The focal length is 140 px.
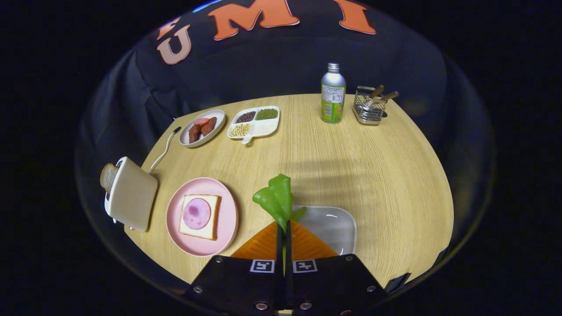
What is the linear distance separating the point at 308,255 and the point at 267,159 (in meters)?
0.280

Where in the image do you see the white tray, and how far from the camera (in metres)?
[333,223], 0.216 metres

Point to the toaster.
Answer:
(131, 195)

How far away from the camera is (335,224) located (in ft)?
0.702

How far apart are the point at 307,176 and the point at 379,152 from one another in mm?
193

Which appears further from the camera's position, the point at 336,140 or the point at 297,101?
the point at 297,101

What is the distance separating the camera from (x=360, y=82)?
0.468 meters

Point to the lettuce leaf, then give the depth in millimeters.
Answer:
(277, 199), 149 millimeters

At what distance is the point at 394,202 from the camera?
21.8 centimetres

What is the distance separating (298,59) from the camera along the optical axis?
1.406 feet

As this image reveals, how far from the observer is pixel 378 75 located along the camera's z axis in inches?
15.99

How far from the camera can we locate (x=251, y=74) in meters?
0.520

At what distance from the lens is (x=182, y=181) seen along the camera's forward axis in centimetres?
34.1

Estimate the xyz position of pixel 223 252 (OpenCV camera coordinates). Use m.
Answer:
(-0.118, 0.196, 0.208)

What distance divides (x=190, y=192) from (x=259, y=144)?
0.228 meters

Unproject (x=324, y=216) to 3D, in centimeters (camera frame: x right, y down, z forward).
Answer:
(6.7, 10.4, 22.8)

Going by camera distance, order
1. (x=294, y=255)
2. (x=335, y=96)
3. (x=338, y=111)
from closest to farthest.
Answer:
(x=294, y=255)
(x=335, y=96)
(x=338, y=111)

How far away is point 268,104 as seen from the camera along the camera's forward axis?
0.511 meters

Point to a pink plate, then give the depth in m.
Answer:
(228, 219), 0.242 m

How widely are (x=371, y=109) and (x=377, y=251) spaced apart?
1.231ft

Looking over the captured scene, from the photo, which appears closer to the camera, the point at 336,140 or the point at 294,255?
the point at 294,255
